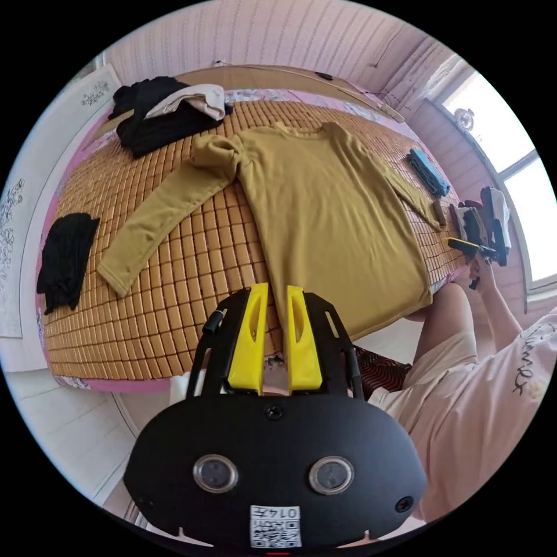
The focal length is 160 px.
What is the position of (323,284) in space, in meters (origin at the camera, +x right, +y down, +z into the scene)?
(0.079, -0.001, 0.303)

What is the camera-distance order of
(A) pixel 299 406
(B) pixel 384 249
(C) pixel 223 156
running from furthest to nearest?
(B) pixel 384 249, (C) pixel 223 156, (A) pixel 299 406

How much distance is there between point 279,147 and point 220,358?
48.5 cm

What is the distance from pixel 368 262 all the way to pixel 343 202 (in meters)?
0.152

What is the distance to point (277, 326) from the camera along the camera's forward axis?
11.02 inches

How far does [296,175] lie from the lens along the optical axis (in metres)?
0.332

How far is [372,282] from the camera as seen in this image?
0.328m

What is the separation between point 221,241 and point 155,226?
0.155 meters

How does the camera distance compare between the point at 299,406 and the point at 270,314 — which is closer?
the point at 299,406

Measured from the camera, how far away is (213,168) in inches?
11.33

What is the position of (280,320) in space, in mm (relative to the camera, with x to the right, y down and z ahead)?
(-2, 61, 272)

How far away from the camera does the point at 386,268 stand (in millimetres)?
341

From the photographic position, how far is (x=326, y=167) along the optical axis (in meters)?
0.360

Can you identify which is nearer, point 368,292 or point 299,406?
point 299,406

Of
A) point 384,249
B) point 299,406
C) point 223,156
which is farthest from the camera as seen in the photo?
point 384,249

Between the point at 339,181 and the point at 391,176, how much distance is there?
28.8cm

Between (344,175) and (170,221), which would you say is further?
(344,175)

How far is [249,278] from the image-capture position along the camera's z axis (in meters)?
0.284

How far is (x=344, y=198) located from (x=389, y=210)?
149 millimetres

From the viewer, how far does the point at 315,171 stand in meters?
0.347

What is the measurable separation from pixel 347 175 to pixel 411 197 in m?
0.294

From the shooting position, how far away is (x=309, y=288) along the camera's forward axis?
0.968ft
